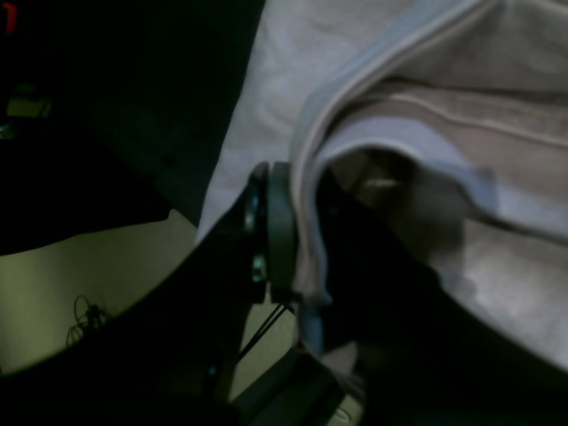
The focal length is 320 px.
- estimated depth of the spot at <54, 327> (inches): 84
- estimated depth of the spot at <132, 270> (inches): 59
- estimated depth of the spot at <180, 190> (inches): 10
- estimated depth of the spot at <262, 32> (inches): 7
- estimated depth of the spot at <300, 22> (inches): 6
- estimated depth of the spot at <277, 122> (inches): 7
